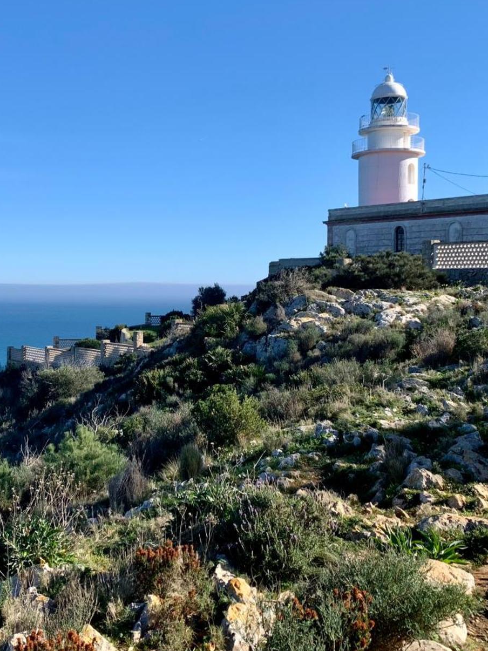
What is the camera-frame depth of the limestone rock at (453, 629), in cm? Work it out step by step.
Edge pixels: (446, 618), (460, 647)
True span parallel to the image plane ≈ 20.0 cm
Span in pixels = sqrt((460 - 446)^2 + (647 - 618)^2) = 32 px
Focal length ≈ 620 px
Distance from the camera = focal length * true span / span in pixels = 620 * 20.0 / 32 = 387.5 cm
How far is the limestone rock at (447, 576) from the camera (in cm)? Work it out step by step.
Edge pixels: (421, 567), (475, 584)
True span parallel to the image plane ≈ 42.0 cm
Span in pixels = sqrt((475 - 421)^2 + (584 - 567)^2) = 57 px
Distance from the camera = focal length * true span / span in pixels = 620 * 42.0 / 57 = 456.8 cm
